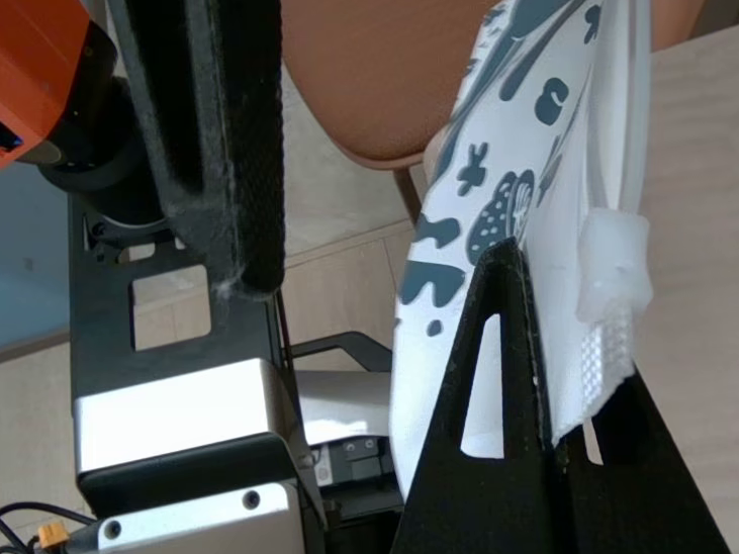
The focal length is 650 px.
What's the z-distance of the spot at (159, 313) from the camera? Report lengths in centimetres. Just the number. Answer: 52.5
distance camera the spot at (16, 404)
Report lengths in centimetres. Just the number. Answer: 132.3
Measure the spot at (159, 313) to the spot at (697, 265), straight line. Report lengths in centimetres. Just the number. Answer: 40.2
